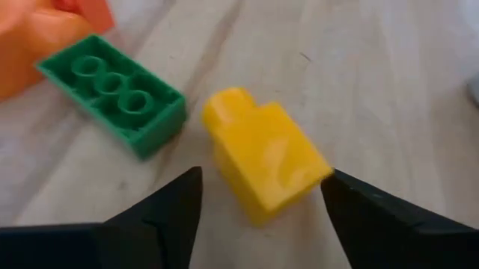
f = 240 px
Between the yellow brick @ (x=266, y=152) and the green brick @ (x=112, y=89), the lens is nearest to the yellow brick.
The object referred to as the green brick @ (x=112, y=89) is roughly 6.4 cm long.
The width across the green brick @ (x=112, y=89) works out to 3.2 cm.
